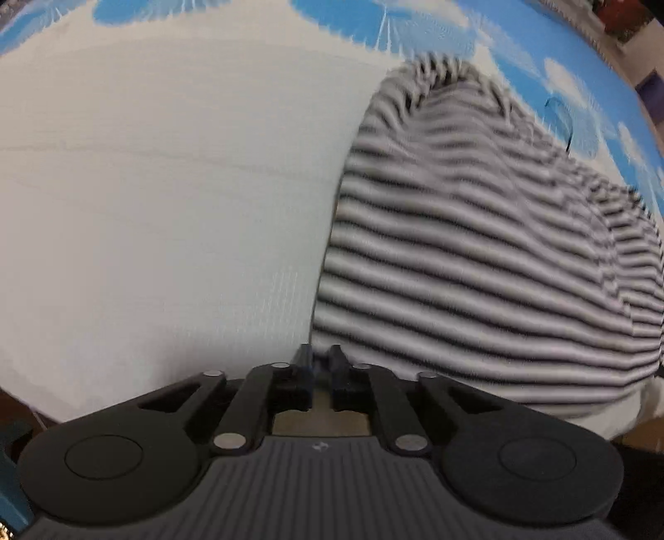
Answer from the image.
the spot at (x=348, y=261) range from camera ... 16.8 cm
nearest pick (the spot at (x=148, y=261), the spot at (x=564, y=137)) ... the spot at (x=148, y=261)
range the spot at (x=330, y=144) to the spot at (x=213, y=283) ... 12.5 cm
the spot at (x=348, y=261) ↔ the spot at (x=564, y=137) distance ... 39.4 cm
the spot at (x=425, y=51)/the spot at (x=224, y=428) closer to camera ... the spot at (x=224, y=428)
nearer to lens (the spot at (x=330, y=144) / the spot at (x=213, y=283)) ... the spot at (x=213, y=283)
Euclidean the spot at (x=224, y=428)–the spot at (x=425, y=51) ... 38.2 cm
